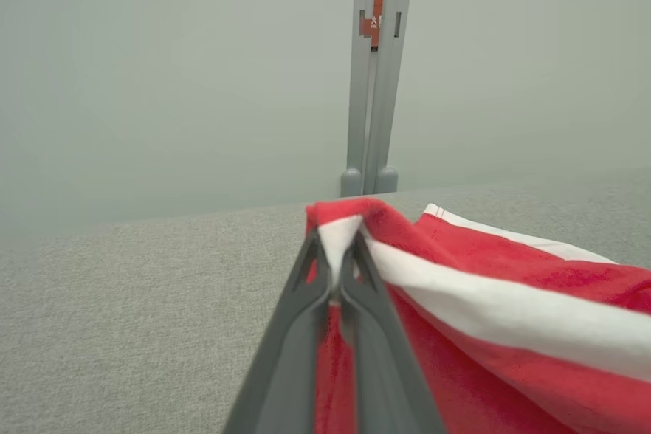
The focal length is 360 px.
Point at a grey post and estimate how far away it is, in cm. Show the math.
Location: (371, 75)
Endpoints: (350, 78), (398, 81)
Span in the image = sqrt((398 - 350)**2 + (81 - 78)**2) = 48 px
Actual span ~ 8.1 cm
Depth = focal length * actual span / span in the image = 360 * 8.1 / 48 = 60.8 cm
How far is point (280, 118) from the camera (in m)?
0.596
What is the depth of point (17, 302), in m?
0.254
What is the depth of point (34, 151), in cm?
54.7
